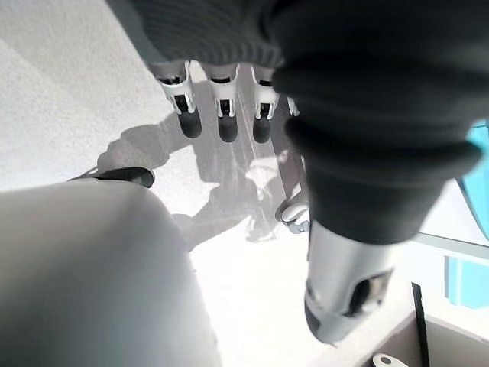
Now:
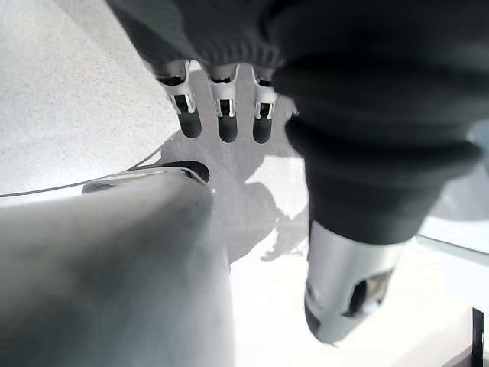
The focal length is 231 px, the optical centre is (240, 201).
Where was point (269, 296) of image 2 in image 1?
[225, 285]
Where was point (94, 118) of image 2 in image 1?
[30, 133]
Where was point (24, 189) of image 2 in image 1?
out of view
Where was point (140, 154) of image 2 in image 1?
[82, 164]
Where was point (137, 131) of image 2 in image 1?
[76, 142]
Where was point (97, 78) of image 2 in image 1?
[30, 95]
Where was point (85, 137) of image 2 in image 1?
[23, 151]
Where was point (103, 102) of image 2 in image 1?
[39, 117]
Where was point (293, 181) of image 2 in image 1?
[236, 179]
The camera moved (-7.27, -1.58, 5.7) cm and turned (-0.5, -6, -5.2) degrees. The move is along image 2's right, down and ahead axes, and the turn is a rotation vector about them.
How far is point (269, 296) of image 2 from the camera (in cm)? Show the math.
In image 1: (225, 285)
Lens distortion: small
Corrected for the turn = (225, 285) rotated by (0.5, 6, 5.2) degrees = (242, 282)
Parallax in x = 242 - 269 = -27 px
Pixels from centre = 242 - 240 = 2 px
Depth = (focal length * move right - pixels from centre * move ahead) / parallax = (231 * (-7.27) - 2 * 5.7) / (-27) = (-1679.37 - 11.4) / (-27) = -1690.77 / (-27) = 62.6 cm
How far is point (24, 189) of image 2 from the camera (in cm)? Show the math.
In image 1: out of view, so can't triangulate
Depth ~ 44.8 cm
